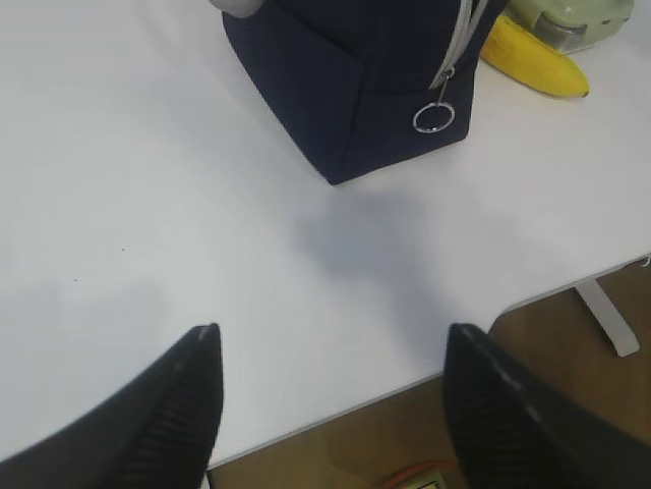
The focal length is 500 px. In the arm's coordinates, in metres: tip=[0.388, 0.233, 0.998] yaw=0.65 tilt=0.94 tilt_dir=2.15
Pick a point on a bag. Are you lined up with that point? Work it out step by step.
Bag: pixel (357, 80)
Spot straight below the gripper: (292, 475)
Error right in the picture ≈ 0.026 m
Error up in the picture ≈ 0.218 m
Picture right, in the arm's axes = (cos(yaw), sin(yaw)) = (cos(0.65), sin(0.65)) = (0.796, 0.605)
Picture up, in the arm's axes = (-sin(yaw), cos(yaw)) = (-0.605, 0.796)
Move = error right · picture right + error up · picture up = 0.026 · (0.796, 0.605) + 0.218 · (-0.605, 0.796) = (-0.111, 0.189) m
Target = tip + move = (0.388, 0.233) + (-0.111, 0.189) = (0.277, 0.422) m
Distance to move = √((-0.111)² + 0.189²) = 0.219 m
Lined up (within 0.02 m)? 0.219 ≥ 0.02, so no
